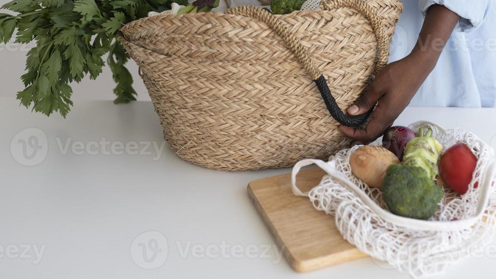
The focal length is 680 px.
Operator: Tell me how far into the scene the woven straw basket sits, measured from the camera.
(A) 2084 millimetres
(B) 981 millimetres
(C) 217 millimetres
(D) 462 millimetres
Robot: B
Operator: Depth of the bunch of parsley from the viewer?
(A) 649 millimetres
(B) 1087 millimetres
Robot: B
